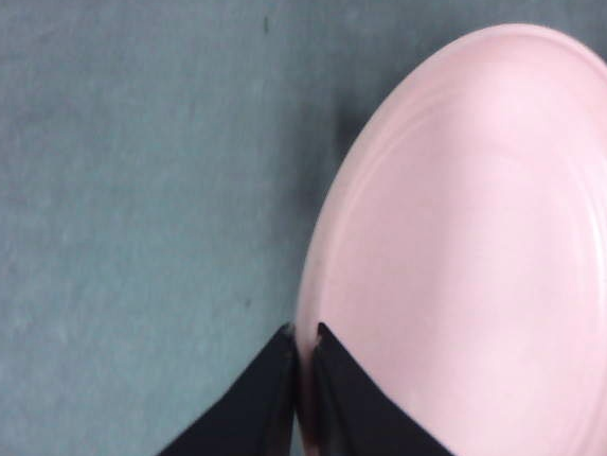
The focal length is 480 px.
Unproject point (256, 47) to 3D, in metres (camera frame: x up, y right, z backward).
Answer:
(0.160, -0.041, -0.426)

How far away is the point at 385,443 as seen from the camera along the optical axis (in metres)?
0.07

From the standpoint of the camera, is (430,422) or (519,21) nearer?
(430,422)

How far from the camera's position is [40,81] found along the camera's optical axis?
1.375 ft

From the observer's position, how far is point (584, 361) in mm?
203

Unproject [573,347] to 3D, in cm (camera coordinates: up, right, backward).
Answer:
(-4.9, 11.1, -19.9)

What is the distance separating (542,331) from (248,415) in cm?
15.1

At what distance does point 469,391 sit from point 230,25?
1.229ft

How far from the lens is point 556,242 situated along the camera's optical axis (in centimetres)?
19.4

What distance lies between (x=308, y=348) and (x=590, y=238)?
15.1 centimetres

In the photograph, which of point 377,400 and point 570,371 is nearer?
point 377,400

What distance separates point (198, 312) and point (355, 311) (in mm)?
263

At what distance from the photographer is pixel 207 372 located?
1.214ft

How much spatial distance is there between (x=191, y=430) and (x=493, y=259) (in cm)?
13.0

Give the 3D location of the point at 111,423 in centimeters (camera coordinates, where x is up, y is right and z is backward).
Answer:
(-14.6, -14.3, -36.3)

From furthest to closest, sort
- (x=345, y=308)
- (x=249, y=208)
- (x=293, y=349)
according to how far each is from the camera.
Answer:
(x=249, y=208), (x=345, y=308), (x=293, y=349)

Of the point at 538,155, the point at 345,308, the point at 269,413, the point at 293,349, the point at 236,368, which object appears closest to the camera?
the point at 269,413

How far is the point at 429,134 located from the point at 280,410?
0.10 meters

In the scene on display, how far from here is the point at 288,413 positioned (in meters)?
0.10

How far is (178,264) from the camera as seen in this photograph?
1.271ft

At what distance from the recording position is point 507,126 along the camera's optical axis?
174mm

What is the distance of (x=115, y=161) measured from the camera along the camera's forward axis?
40.4 cm
